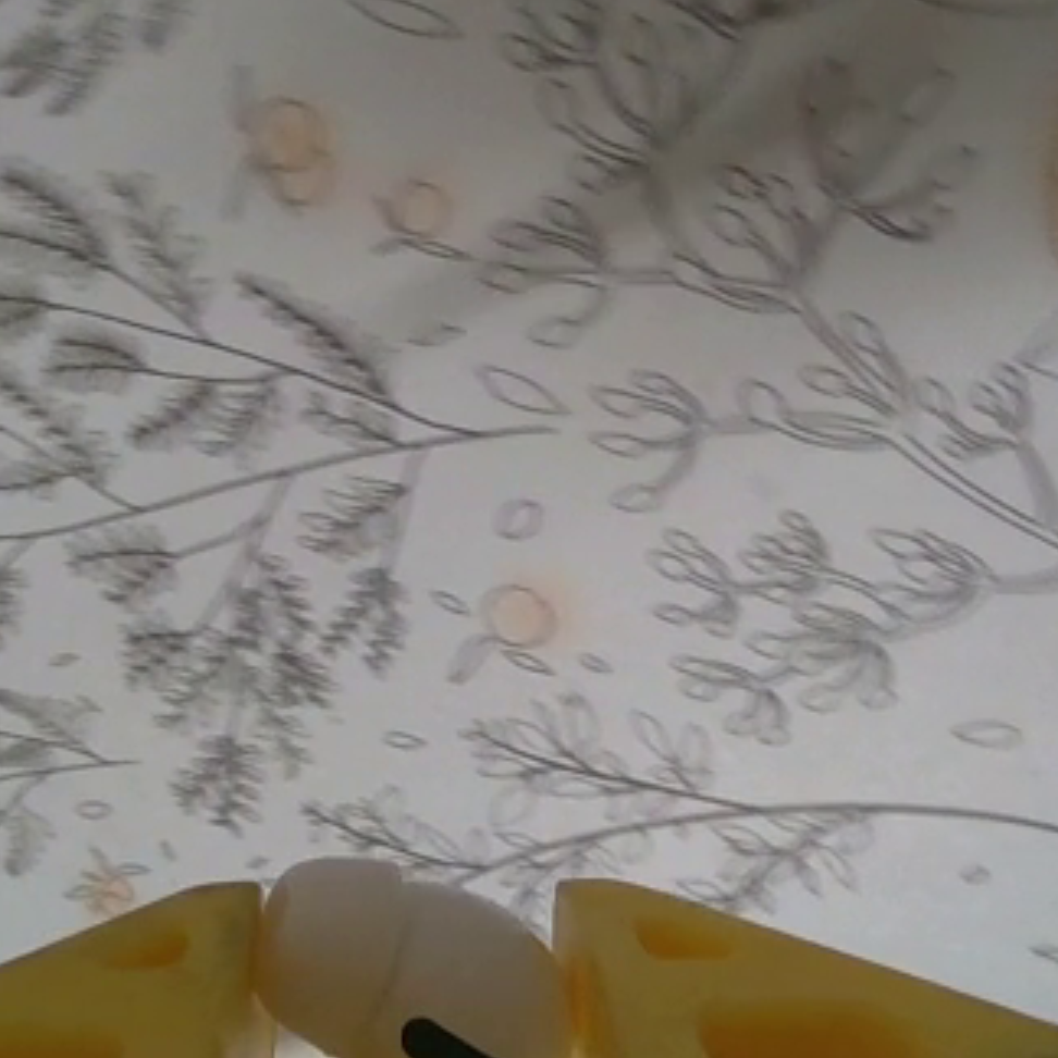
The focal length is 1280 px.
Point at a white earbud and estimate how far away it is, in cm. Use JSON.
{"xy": [396, 977], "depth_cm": 8.2}
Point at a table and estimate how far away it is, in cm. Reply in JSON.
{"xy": [814, 164], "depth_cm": 14.0}
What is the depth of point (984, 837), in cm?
15.5
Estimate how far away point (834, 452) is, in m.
0.148
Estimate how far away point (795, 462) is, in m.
0.150
